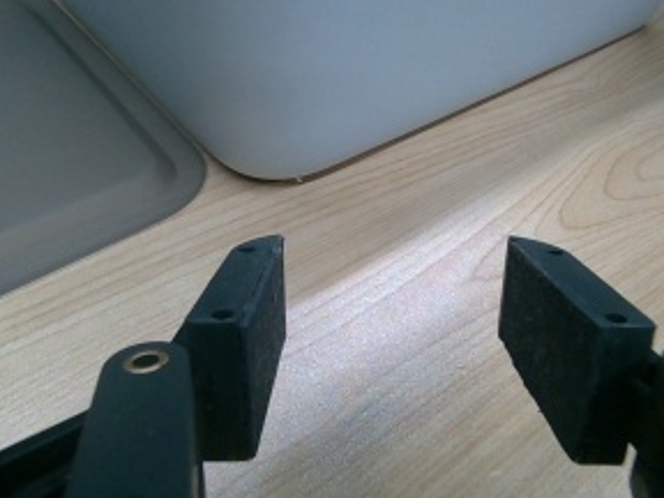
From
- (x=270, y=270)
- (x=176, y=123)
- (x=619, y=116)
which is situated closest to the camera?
(x=270, y=270)

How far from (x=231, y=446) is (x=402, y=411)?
0.209 ft

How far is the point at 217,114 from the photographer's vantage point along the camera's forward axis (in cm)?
16.1

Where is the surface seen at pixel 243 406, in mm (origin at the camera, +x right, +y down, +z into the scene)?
(-13, 23, 74)

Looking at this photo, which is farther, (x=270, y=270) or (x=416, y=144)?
(x=416, y=144)

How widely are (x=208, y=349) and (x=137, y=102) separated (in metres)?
0.166

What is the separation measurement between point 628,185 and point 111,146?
0.201 meters

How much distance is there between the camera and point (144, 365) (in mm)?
67

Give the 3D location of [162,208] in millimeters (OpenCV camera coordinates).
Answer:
(-57, -14, 170)

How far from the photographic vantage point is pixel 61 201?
16.7 centimetres

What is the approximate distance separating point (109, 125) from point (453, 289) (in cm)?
14.4

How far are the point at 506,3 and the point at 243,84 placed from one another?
4.26 inches

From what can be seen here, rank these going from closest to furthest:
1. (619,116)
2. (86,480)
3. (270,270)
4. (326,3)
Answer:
(86,480) → (270,270) → (326,3) → (619,116)

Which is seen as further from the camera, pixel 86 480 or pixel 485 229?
pixel 485 229

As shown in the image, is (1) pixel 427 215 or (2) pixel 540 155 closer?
(1) pixel 427 215

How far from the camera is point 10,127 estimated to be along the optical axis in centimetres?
19.0

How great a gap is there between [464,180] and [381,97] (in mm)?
46

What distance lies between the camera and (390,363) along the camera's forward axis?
0.450 ft

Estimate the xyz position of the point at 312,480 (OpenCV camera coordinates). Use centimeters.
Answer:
(-0.4, 5.4, 11.6)

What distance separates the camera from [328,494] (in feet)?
0.374

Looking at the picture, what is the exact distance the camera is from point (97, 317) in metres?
0.141

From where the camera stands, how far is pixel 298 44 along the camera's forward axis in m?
0.140

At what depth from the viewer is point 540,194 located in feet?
0.619
